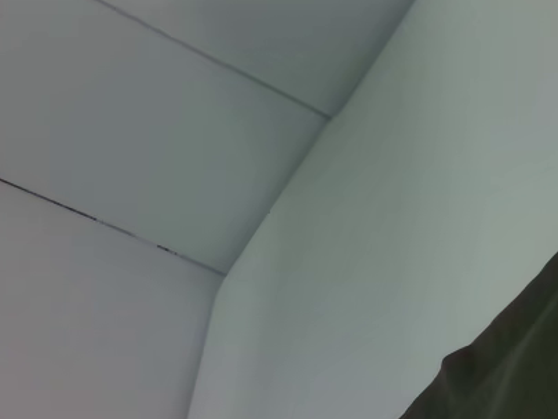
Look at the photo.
the spot at (51, 185) depth (feet):
4.2
more remote of the spot at (239, 269) and the spot at (219, 400):
spot at (239, 269)
range to the spot at (124, 203) (feet):
4.2
lens-to-spot at (372, 128) distance (feet):
3.1
direct distance the spot at (124, 203)–the spot at (51, 185) (feet):
0.4
sensor-to-spot at (101, 197) distance (feet):
4.2
the spot at (120, 141) depth estimate (feet):
3.9
the spot at (372, 128)–the spot at (120, 141) distance (feet):
1.4
